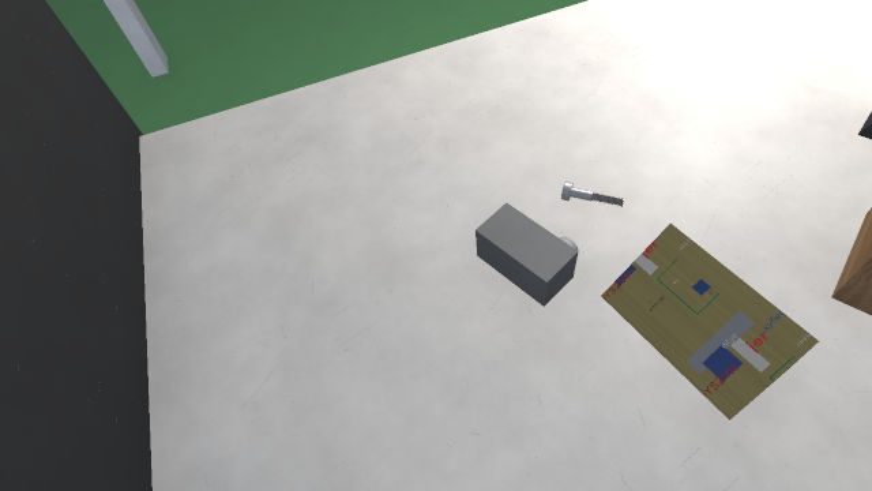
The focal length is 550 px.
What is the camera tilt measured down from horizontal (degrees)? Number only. 55
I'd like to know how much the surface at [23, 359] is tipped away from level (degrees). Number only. 90
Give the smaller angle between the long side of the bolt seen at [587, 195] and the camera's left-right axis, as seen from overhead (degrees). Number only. 20
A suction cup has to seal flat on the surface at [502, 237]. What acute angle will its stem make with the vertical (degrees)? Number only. 1
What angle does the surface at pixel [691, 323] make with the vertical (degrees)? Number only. 55
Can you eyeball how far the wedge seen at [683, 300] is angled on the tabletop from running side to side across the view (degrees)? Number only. 55
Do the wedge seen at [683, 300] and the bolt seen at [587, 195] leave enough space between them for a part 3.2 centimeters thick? yes
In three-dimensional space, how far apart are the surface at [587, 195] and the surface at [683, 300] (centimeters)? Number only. 11.4
